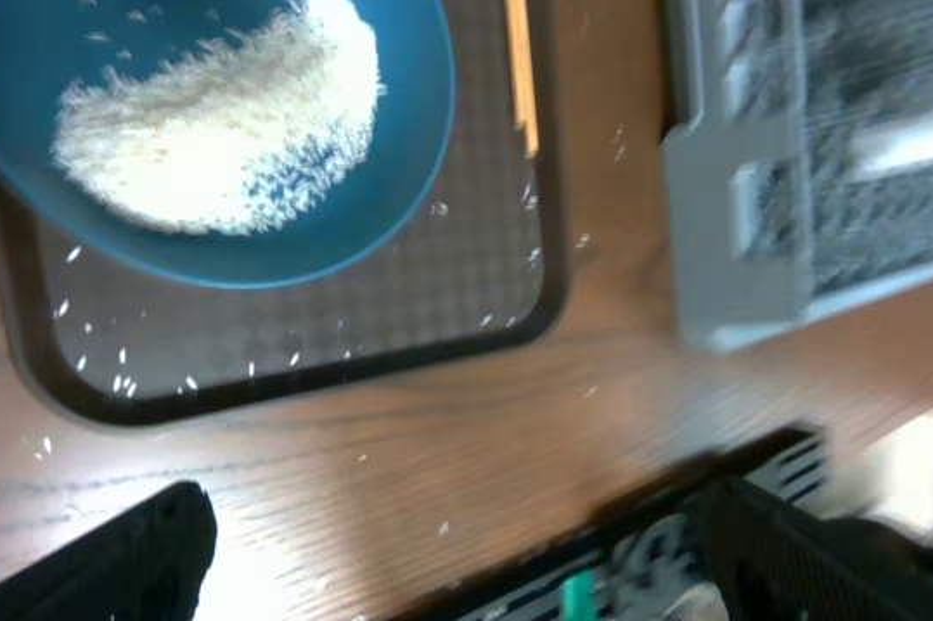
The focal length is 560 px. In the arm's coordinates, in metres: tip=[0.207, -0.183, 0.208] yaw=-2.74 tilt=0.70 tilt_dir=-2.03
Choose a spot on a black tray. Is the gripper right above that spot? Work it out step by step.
Black tray: pixel (454, 294)
Where the gripper would land: (213, 369)
Error right in the image: about 0.137 m
Error up in the image: about 0.039 m
Image right, in the arm's axes = (cos(yaw), sin(yaw)) = (cos(-2.74), sin(-2.74)) = (-0.920, -0.391)
Image up, in the arm's axes = (-sin(yaw), cos(yaw)) = (0.391, -0.920)
Move = error right * image right + error up * image up = 0.137 * (-0.920, -0.391) + 0.039 * (0.391, -0.920) = (-0.111, -0.089) m
Goal = tip + move = (0.207, -0.183) + (-0.111, -0.089) = (0.096, -0.272) m
Distance to move = sqrt((-0.111)^2 + (-0.089)^2) = 0.142 m
Lined up (within 0.02 m)? 0.142 >= 0.02, so no
